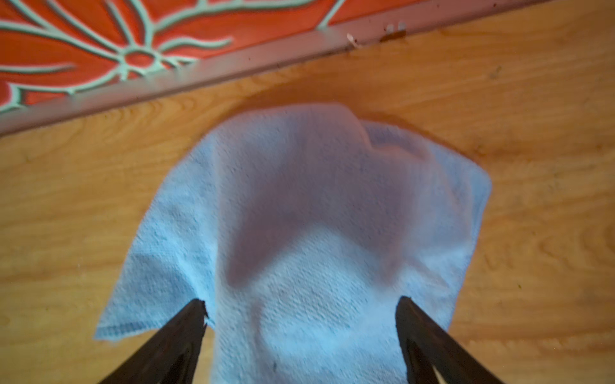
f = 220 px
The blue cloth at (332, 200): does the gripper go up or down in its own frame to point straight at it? up
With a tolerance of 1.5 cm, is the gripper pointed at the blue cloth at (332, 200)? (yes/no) no
